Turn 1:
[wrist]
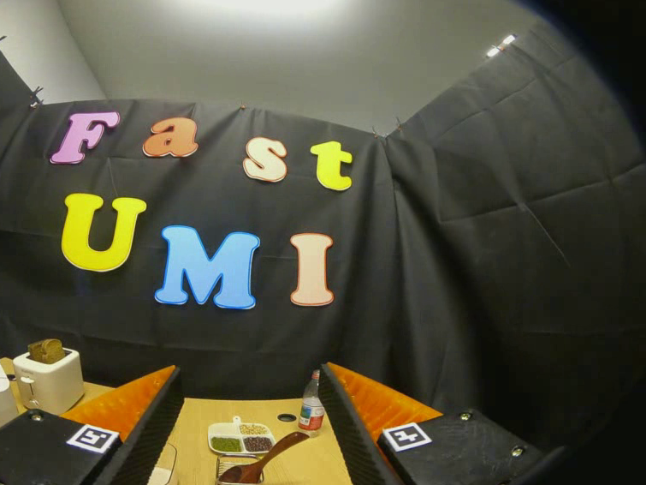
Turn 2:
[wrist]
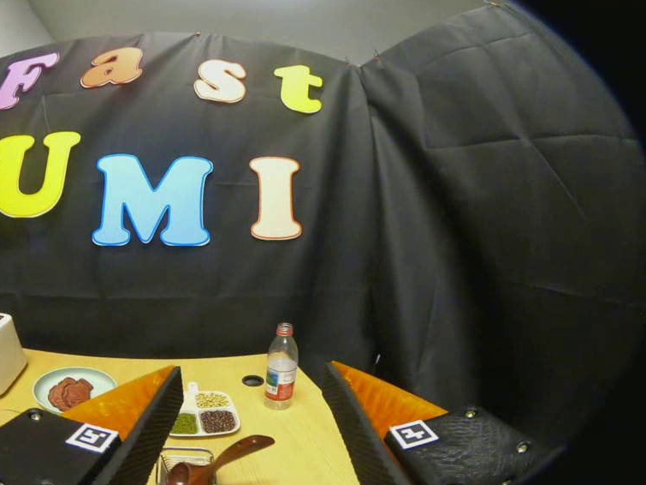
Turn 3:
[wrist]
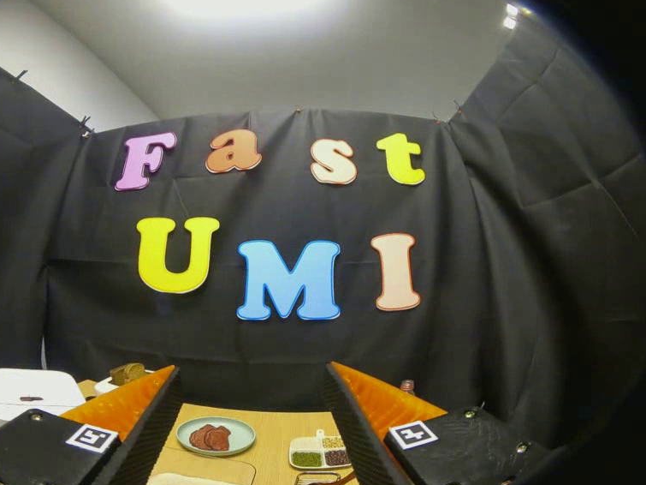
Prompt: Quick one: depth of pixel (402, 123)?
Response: 125.5 centimeters or so.

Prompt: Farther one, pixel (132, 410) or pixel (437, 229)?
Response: Pixel (437, 229) is further away.

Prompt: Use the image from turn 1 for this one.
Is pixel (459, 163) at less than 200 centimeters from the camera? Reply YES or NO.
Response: YES

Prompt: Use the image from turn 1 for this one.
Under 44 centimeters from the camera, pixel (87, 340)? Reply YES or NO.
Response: NO

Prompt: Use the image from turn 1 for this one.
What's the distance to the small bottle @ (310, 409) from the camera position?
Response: I'd estimate 53.4 centimeters.

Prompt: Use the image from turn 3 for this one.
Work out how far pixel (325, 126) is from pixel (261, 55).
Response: About 124.8 centimeters.

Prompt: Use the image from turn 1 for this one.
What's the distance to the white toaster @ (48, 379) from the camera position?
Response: It's about 29.2 centimeters away.

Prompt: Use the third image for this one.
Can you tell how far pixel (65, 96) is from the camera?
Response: The camera is 101.2 centimeters from pixel (65, 96).

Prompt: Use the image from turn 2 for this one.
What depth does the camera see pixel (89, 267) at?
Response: It's about 55.9 centimeters away.

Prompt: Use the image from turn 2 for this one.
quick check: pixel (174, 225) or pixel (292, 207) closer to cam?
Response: That would be pixel (174, 225).

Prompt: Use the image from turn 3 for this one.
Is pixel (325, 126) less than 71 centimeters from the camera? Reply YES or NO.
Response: NO

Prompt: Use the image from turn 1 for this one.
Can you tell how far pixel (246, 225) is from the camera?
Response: I'd say 97.3 centimeters.

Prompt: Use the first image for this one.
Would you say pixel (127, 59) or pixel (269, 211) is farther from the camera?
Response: Pixel (127, 59) is more distant.

